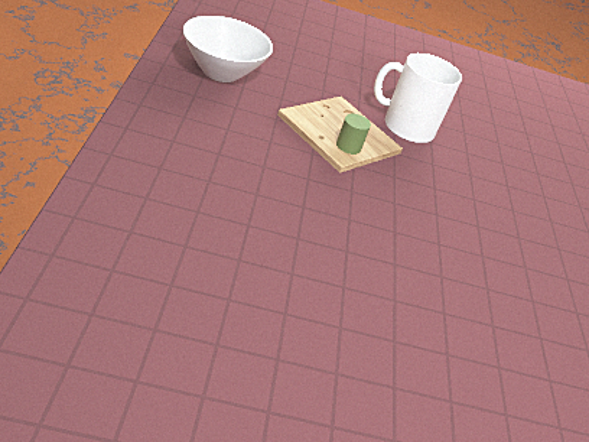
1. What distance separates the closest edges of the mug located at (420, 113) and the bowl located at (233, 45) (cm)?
approximately 14 centimeters
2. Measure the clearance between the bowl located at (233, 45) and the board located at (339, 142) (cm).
approximately 6 centimeters
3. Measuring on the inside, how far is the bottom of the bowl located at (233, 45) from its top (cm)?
approximately 5 centimeters
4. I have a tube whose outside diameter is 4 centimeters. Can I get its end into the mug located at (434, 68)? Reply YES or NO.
YES
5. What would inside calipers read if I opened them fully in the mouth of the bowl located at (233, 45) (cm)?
approximately 11 centimeters
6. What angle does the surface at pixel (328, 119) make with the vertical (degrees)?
approximately 90°
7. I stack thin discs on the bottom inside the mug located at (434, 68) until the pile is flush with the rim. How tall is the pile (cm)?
approximately 9 centimeters
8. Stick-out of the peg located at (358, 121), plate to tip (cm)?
approximately 4 centimeters
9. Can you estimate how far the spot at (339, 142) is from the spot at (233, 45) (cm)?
approximately 22 centimeters
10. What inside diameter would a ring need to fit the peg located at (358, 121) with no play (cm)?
approximately 3 centimeters
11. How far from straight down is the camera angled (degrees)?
approximately 51°
